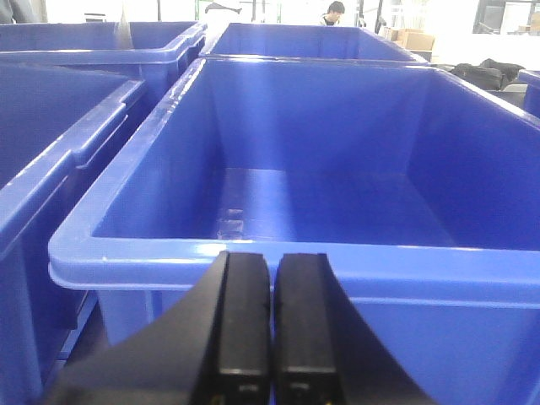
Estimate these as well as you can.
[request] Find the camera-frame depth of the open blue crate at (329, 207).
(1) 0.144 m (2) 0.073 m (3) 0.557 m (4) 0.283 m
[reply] 3
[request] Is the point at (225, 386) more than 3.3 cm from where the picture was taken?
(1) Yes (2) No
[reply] 1
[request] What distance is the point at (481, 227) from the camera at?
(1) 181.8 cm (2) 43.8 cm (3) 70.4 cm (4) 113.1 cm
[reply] 2
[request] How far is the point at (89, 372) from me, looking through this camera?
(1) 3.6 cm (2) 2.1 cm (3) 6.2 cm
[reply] 3
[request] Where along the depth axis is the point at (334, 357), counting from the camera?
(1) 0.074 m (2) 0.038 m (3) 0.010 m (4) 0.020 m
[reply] 1
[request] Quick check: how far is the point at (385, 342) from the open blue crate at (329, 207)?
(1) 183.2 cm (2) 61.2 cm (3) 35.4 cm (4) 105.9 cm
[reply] 3
